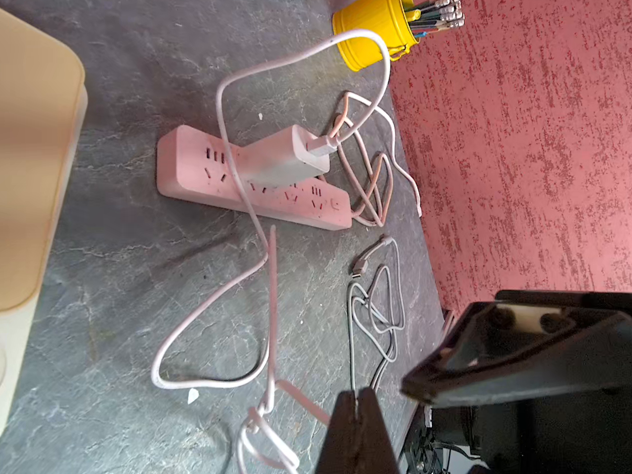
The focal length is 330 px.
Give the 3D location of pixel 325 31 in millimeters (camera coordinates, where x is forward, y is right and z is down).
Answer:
(498, 18, -296)

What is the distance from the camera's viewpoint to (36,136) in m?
0.168

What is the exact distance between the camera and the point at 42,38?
175 mm

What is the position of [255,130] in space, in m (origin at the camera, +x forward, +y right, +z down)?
(0.339, -0.058, -0.101)

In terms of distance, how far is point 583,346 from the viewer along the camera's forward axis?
0.343 feet

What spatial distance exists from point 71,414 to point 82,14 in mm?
222

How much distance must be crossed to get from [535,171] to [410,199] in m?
0.272

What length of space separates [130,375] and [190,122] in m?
0.174

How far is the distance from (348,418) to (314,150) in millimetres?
193

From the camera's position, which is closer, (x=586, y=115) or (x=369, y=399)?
(x=369, y=399)

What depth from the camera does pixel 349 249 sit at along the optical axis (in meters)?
0.453

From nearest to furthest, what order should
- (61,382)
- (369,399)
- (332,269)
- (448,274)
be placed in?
(369,399), (61,382), (332,269), (448,274)

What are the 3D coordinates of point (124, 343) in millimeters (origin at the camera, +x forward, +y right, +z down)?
(218, -111, 58)

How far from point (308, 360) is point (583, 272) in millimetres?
648

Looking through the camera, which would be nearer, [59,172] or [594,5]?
[59,172]

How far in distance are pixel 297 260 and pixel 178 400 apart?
0.159 m

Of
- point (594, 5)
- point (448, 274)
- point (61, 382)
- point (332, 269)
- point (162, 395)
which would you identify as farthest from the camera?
point (448, 274)

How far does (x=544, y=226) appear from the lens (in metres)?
0.670

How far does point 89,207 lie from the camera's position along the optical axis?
213 mm

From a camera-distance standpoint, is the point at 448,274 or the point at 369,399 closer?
the point at 369,399

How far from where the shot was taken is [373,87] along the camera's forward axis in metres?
0.629

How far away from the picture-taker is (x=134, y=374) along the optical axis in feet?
0.722

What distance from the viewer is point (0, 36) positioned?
6.38 inches
